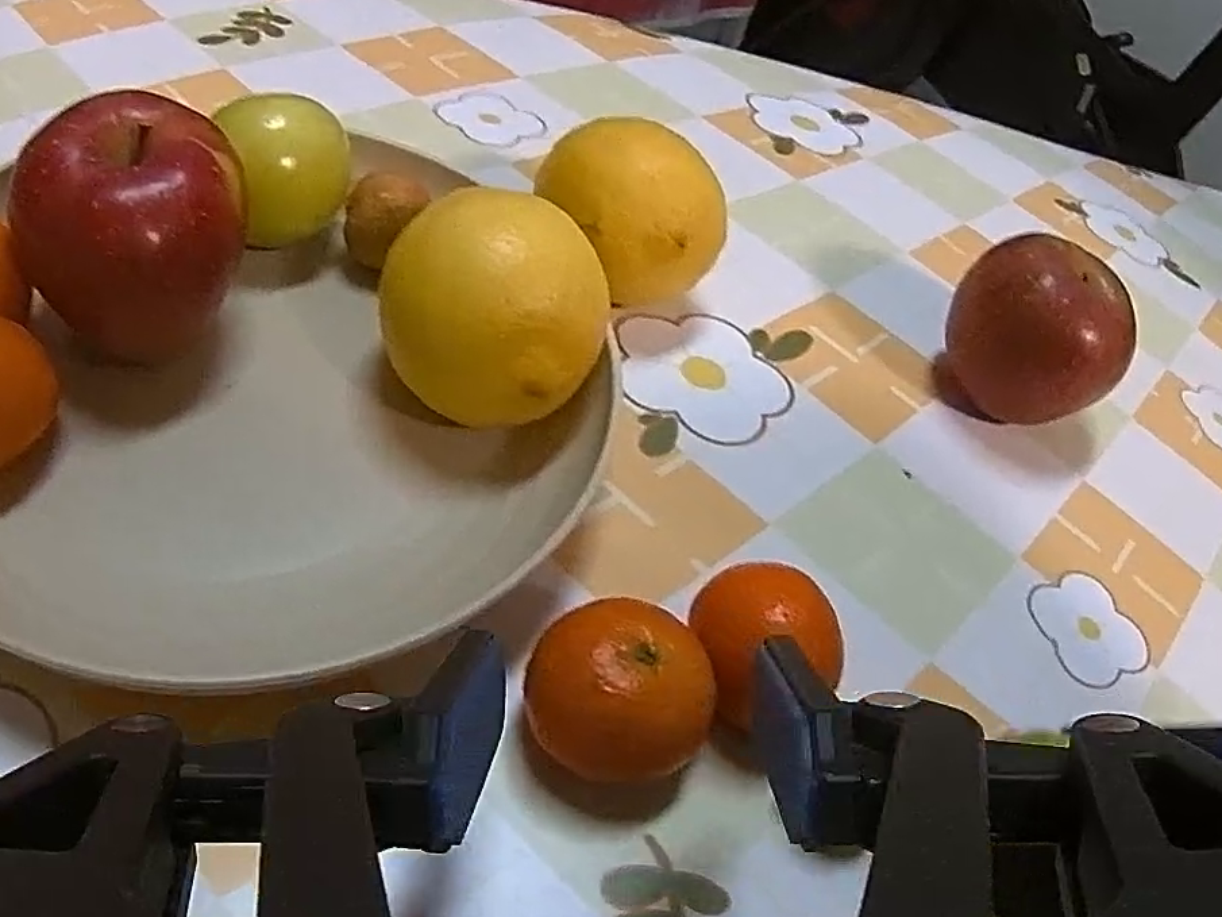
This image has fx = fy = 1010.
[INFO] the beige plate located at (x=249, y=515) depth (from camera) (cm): 21.8
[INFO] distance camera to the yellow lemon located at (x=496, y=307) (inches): 8.8
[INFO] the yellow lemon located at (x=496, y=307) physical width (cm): 5.4
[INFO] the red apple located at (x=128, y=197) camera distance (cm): 20.4
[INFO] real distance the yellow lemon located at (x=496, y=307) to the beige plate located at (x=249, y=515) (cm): 7.4
